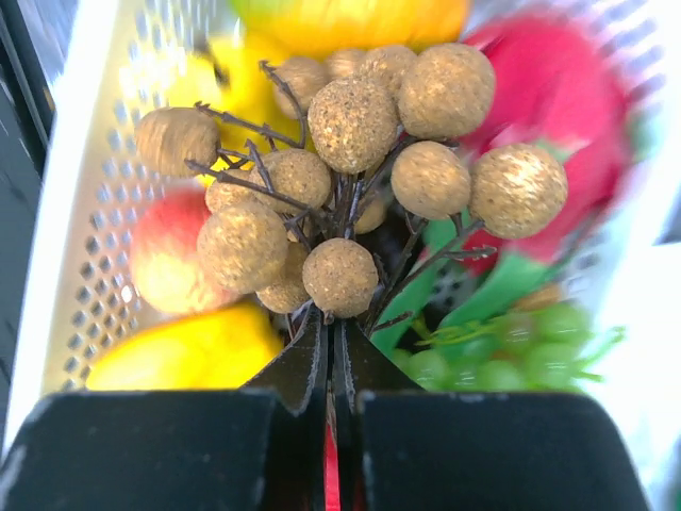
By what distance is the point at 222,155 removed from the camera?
142 mm

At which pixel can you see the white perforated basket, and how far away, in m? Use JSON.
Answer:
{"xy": [80, 213], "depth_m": 0.165}

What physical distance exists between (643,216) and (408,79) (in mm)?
137

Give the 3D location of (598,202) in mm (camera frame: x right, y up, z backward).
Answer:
(108, 22, -172)

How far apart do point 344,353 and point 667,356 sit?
0.872 ft

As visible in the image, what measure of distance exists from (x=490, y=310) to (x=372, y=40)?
0.429 feet

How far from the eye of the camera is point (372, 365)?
0.293 feet

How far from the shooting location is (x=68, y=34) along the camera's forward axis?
22.3 cm

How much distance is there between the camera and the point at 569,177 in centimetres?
16.0

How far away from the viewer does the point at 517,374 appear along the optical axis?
0.174 metres

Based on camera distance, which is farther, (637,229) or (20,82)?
(20,82)

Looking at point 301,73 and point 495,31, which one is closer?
point 301,73

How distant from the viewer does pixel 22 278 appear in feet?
0.807

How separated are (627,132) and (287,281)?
0.162 meters

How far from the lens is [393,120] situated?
112 millimetres

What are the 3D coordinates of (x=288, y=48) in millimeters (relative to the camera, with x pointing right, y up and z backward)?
(-22, 93, -185)

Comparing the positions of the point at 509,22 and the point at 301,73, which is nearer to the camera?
the point at 301,73

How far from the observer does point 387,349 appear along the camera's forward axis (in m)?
0.200
